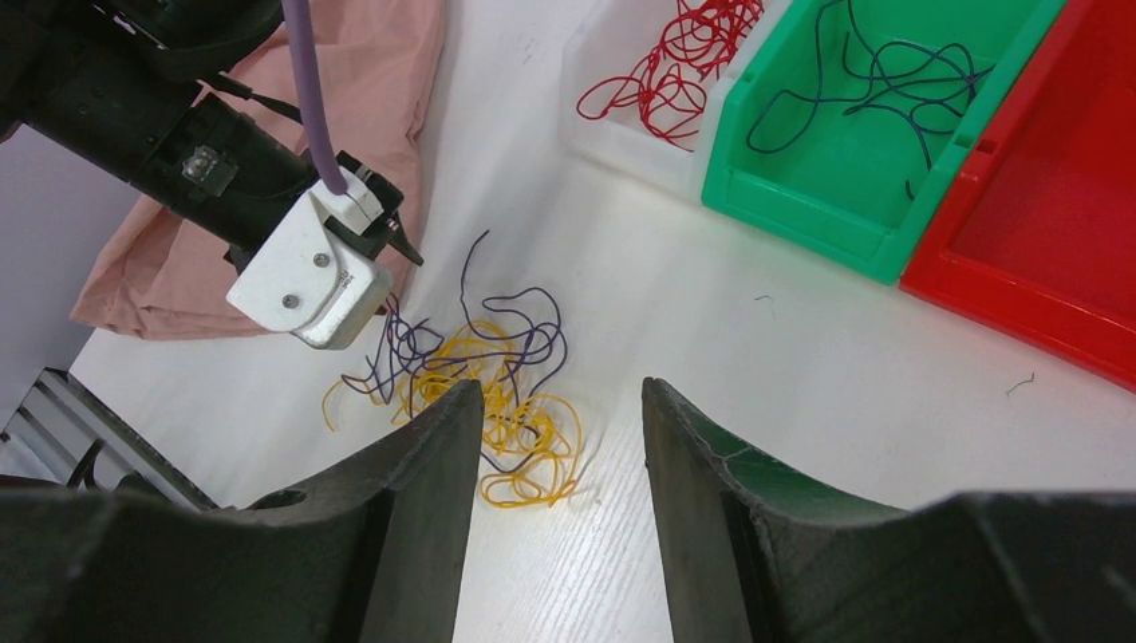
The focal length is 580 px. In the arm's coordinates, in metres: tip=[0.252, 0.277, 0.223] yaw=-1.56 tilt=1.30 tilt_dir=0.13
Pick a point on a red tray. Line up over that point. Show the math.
Red tray: pixel (1024, 261)
Where the gripper would land: (696, 482)
Gap right in the picture ≈ 0.184 m
Gap up in the picture ≈ 0.106 m
Picture right, in the arm's axes = (cos(yaw), sin(yaw)) = (cos(-1.56), sin(-1.56)) = (0.011, -1.000)
Picture up, in the arm's axes = (-sin(yaw), cos(yaw)) = (1.000, 0.011)
Move = gap right * picture right + gap up * picture up = 0.184 * (0.011, -1.000) + 0.106 * (1.000, 0.011) = (0.108, -0.183) m
New position = tip + move = (0.252, 0.277) + (0.108, -0.183) = (0.360, 0.094) m
Distance to move = sqrt(0.108^2 + (-0.183)^2) = 0.212 m
Already lined up (within 0.02 m)? 0.212 >= 0.02, so no
